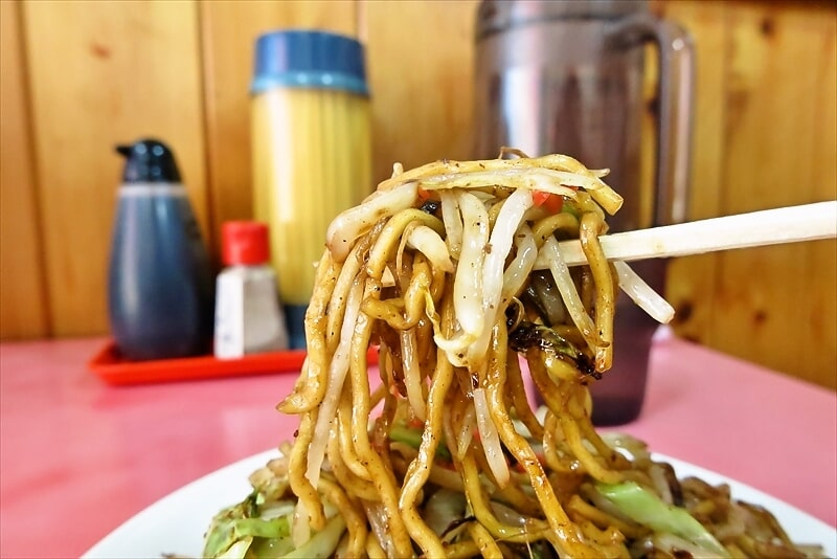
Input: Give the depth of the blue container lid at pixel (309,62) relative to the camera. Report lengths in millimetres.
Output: roughly 587 mm
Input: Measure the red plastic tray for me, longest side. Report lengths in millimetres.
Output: roughly 171 mm
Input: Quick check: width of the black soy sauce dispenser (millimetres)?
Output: roughly 59 mm
